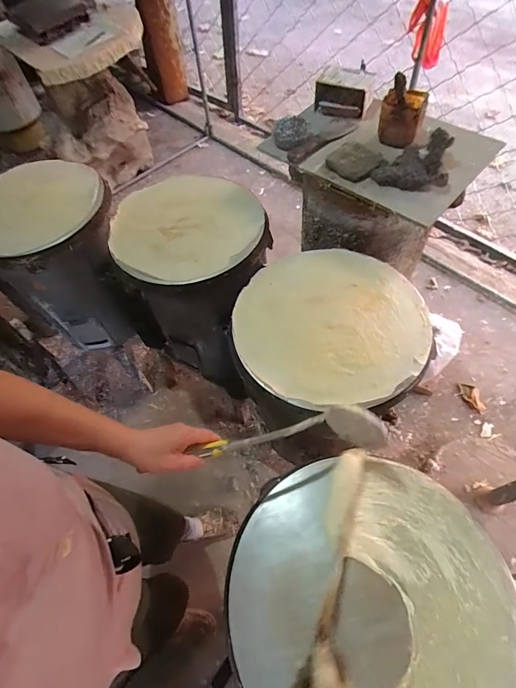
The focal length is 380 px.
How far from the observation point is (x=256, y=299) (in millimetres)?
826

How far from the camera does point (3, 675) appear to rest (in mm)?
242

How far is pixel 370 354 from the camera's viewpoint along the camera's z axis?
2.383 feet

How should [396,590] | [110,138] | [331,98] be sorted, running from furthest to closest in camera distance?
1. [110,138]
2. [331,98]
3. [396,590]

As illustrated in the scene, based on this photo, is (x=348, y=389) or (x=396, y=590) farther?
(x=348, y=389)

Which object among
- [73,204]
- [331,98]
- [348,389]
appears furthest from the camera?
[73,204]

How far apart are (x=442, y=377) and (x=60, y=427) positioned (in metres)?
1.509

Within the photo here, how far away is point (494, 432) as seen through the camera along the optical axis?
142.9 cm

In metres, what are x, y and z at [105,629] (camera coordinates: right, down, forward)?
(-0.148, 0.278, 0.368)

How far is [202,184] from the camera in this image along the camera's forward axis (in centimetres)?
105.8

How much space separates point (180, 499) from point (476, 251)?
1871mm

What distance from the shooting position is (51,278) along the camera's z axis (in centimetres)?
112.1

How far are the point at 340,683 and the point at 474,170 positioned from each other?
96.4 cm

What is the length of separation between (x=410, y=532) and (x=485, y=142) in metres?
0.815

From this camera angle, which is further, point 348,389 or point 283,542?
point 348,389

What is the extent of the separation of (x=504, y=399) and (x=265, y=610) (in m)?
1.382

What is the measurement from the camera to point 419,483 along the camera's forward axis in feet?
1.965

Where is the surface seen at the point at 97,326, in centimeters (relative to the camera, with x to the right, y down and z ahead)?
(-55.7, -6.1, 131.6)

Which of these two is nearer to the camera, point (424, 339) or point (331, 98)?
point (424, 339)

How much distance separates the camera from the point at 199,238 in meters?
0.957

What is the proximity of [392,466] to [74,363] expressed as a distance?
1709mm

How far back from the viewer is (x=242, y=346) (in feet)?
2.519

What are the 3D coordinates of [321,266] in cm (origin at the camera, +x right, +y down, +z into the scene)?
(14.3, -17.4, 85.7)
